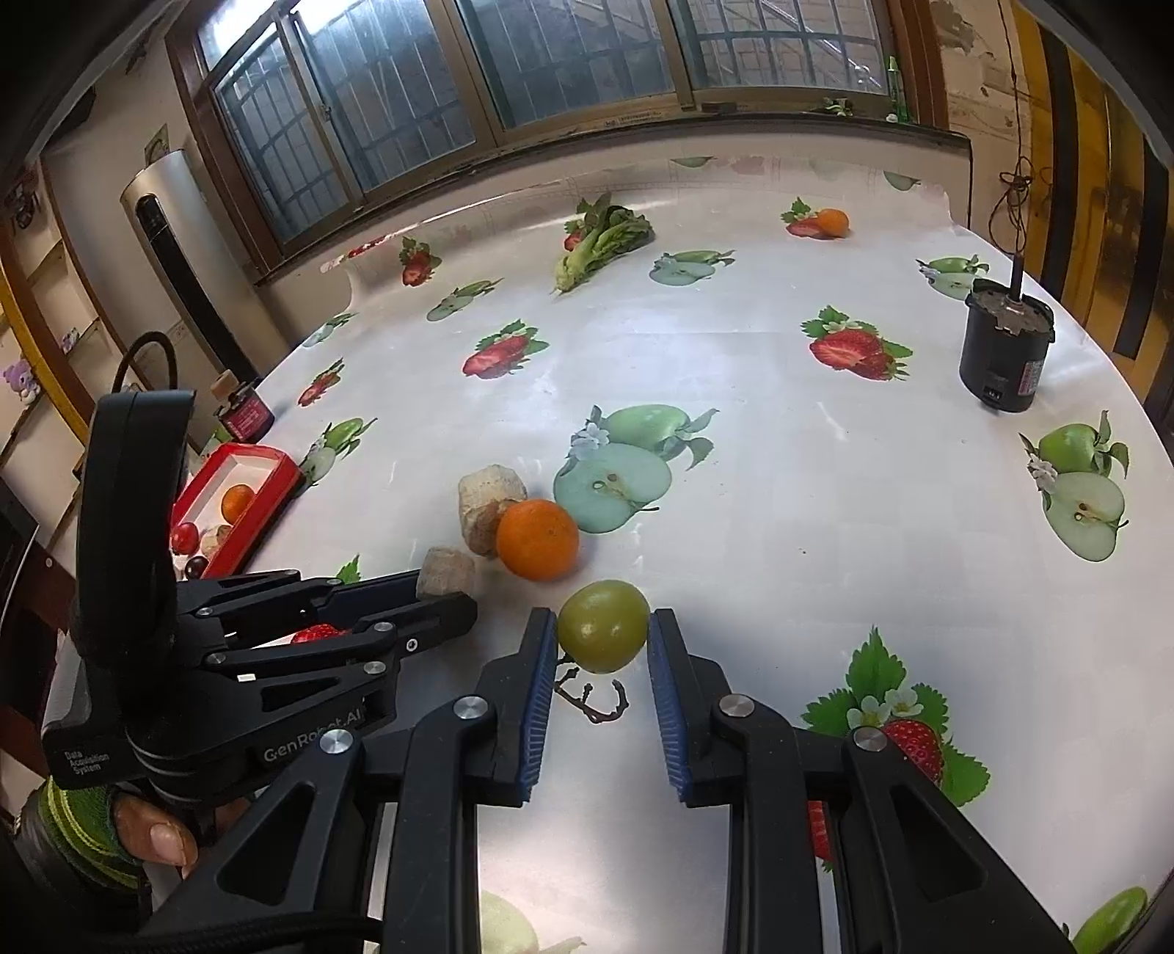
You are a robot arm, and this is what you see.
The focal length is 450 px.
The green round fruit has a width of 3 cm.
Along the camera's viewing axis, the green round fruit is 12 cm out.
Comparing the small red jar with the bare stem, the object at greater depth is the small red jar.
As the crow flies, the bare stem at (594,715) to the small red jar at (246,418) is 50 cm.
